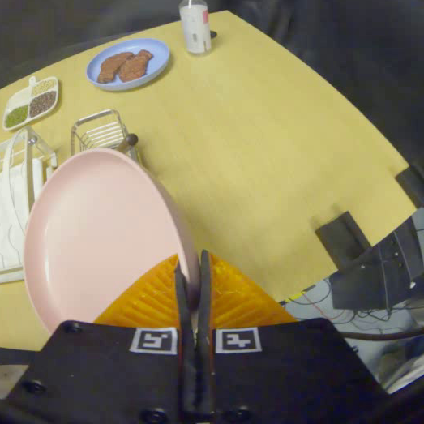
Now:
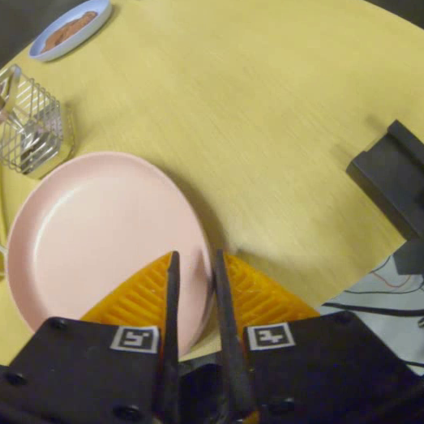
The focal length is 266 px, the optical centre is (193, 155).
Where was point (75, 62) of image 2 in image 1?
[132, 102]
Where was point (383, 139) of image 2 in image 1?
[335, 217]
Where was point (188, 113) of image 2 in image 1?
[226, 177]
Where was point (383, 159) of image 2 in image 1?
[331, 227]
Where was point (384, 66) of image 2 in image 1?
[352, 169]
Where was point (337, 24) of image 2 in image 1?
[333, 130]
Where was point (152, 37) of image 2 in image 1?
[203, 104]
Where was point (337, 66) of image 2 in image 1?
[323, 164]
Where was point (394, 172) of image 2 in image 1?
[335, 235]
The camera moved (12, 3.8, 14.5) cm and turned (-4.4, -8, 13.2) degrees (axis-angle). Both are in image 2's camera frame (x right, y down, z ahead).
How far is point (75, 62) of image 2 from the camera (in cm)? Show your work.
Same point in image 1: (132, 102)
Lens distortion: too large to triangulate
Estimated depth: about 40.6 cm
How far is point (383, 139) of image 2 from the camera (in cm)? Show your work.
Same point in image 1: (335, 217)
Lens distortion: too large to triangulate
Estimated depth: about 16.7 cm
